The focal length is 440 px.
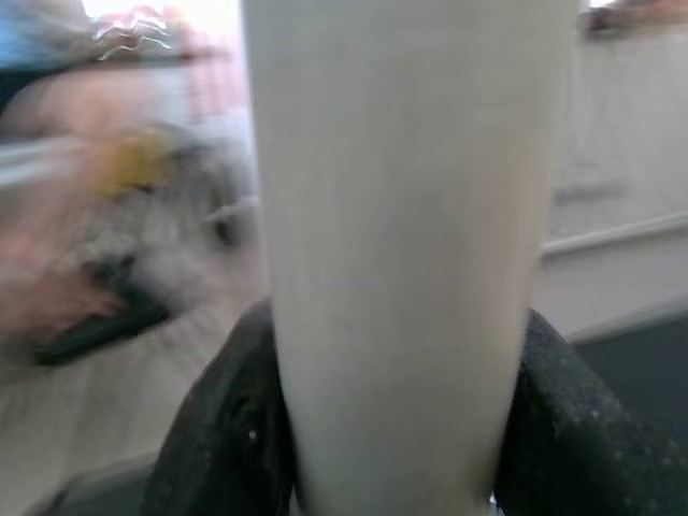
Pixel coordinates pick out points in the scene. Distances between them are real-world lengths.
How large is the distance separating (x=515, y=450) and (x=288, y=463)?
0.034 m

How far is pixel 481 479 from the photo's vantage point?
65 mm

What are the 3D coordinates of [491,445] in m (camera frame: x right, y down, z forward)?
(0.023, 0.028, 0.063)

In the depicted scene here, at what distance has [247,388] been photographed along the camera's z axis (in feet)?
0.199

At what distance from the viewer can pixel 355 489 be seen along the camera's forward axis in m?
0.062

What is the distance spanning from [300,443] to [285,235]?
32 mm

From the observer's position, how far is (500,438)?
64 mm

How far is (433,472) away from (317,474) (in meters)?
0.017

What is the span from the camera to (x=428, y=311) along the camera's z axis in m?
0.052

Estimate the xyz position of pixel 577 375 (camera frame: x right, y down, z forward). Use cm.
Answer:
(3.4, 1.7, 6.0)

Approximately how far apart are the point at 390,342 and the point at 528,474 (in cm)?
3.0

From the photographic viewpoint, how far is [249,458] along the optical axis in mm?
58

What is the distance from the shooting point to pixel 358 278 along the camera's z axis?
2.06 inches

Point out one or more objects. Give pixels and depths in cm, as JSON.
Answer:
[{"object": "leg", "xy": [409, 238], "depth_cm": 5.1}]

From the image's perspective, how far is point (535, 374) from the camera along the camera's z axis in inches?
2.38
